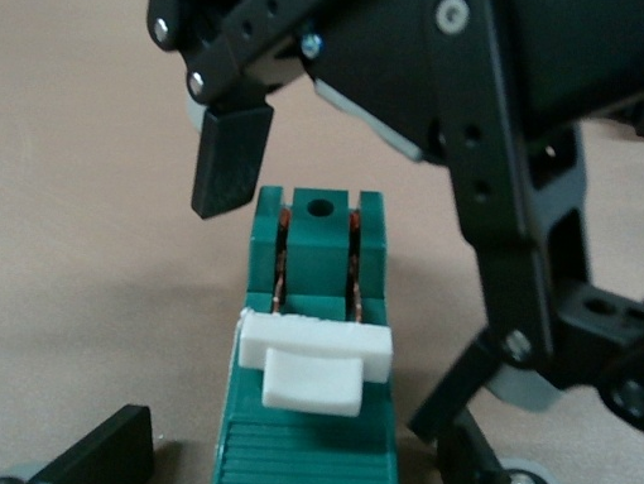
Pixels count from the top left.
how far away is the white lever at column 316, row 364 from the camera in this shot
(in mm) About 115 mm.
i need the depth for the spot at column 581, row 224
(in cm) About 10.8 cm.
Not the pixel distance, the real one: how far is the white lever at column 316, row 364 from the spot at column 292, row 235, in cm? About 4.3 cm.
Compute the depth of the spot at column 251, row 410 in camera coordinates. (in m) About 0.121 m.
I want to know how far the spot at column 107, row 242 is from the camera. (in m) About 0.206 m.
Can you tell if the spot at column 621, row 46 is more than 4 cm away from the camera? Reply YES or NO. YES.
